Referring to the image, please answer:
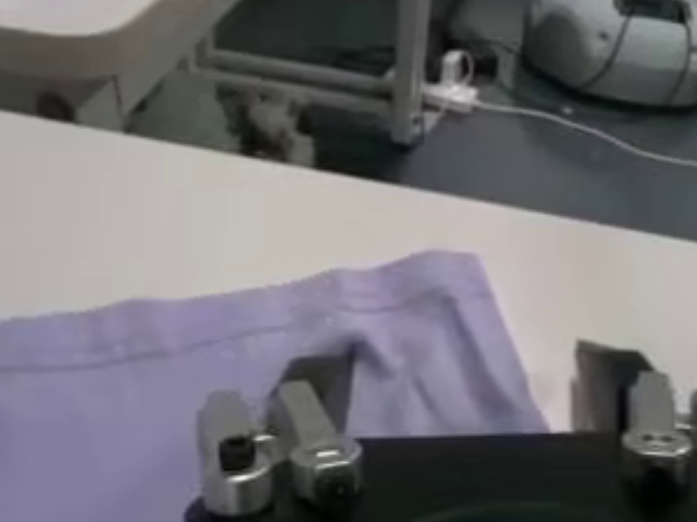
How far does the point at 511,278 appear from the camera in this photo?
8.17 inches

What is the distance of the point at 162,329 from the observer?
7.63 inches

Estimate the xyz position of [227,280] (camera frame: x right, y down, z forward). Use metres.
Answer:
(-0.030, 0.005, 0.207)

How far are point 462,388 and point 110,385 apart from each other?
7.9 centimetres

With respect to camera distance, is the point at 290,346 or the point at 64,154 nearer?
the point at 290,346

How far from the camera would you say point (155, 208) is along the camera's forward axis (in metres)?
0.226

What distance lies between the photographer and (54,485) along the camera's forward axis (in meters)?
0.167

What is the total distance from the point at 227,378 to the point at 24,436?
0.041 metres

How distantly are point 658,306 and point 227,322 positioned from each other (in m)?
0.113

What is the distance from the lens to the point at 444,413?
17.9 centimetres

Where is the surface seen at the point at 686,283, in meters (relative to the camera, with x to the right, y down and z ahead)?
(0.096, 0.006, 0.207)

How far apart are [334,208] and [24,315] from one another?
8.2 centimetres

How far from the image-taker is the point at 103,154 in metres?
0.242

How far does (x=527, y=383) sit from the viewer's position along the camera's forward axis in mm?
187

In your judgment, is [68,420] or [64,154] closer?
[68,420]

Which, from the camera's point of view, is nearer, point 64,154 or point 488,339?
point 488,339

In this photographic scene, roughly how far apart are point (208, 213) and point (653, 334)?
0.420 feet

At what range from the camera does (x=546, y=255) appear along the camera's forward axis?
0.214m

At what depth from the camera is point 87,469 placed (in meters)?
0.170

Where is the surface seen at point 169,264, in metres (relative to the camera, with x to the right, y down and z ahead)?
(-0.045, 0.001, 0.211)

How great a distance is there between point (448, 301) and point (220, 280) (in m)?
0.059
